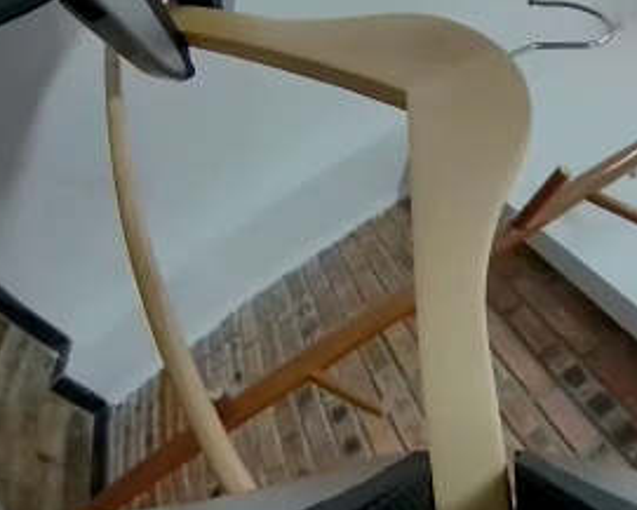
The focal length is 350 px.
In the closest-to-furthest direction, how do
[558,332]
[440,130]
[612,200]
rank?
1. [440,130]
2. [612,200]
3. [558,332]

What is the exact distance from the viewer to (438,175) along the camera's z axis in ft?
0.362

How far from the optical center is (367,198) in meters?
1.026

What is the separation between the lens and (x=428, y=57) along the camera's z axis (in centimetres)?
12.4

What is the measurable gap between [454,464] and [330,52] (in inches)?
6.20

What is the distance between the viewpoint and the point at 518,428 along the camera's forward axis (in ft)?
1.496

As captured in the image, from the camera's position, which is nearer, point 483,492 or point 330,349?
point 483,492

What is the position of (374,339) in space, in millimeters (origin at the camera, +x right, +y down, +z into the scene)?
(111, 178, 747)

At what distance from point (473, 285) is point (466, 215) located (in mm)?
23

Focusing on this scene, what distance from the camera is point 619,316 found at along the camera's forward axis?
39.4cm

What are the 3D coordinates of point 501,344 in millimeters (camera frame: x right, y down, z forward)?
(317, 164, 566)

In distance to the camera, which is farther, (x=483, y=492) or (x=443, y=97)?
(x=443, y=97)

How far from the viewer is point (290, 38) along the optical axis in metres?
0.144

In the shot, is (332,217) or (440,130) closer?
(440,130)

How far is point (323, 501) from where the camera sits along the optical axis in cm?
7.8

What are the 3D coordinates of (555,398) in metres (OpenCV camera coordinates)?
(0.355, 0.235, 0.447)

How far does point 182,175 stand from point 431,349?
0.979 meters

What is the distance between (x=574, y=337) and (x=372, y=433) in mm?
407

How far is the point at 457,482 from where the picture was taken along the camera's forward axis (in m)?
0.085

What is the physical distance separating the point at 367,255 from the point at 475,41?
83.2 centimetres

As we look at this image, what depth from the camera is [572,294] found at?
537mm

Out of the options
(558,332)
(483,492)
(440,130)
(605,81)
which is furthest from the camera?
(605,81)

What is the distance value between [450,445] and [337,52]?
0.151 m
